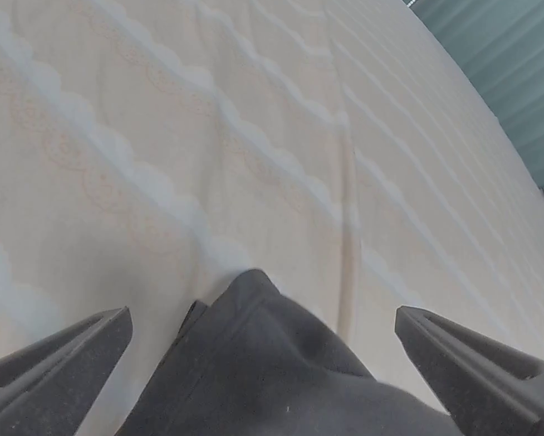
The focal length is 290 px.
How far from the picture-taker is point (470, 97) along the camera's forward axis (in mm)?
751

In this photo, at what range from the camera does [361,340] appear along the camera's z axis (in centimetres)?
17.6

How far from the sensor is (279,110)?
202mm

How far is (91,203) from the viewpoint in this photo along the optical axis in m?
0.114

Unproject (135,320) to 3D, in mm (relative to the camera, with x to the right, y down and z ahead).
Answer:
(-55, 43, 110)

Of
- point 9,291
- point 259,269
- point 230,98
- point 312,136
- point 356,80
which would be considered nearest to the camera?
point 9,291

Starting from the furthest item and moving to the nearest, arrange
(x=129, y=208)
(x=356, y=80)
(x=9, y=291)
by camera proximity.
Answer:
1. (x=356, y=80)
2. (x=129, y=208)
3. (x=9, y=291)

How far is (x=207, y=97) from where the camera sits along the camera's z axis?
0.169 m

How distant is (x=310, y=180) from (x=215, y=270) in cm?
9.3

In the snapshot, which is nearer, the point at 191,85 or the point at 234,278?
the point at 234,278

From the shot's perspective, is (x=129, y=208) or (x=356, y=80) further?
(x=356, y=80)

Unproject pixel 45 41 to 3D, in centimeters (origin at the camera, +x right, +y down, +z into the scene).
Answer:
(-13.1, -9.7, 11.8)

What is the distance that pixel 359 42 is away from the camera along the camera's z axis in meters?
0.356

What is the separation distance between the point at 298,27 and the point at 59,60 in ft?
0.789

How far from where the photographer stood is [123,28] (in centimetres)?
15.2

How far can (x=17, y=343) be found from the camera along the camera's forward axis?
0.080 meters

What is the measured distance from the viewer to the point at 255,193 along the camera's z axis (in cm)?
16.6

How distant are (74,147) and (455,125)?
1.931 ft

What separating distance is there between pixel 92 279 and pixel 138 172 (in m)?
0.055

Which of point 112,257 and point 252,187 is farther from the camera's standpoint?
point 252,187

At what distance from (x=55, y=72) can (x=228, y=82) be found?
0.110 meters

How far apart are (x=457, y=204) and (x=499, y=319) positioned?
163 millimetres

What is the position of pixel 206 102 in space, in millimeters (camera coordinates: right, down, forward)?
(-41, -71, 167)
